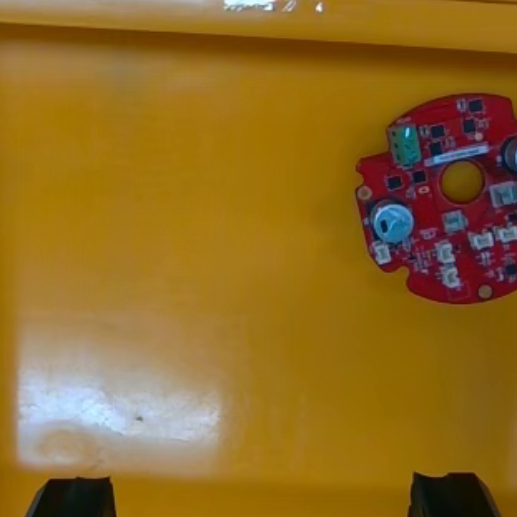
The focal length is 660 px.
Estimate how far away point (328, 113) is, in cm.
27.9
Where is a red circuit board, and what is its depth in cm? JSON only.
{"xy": [502, 240], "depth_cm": 28.2}
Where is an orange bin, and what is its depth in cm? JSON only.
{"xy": [142, 25], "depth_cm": 20.9}
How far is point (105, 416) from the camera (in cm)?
32.6
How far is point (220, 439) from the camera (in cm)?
32.9
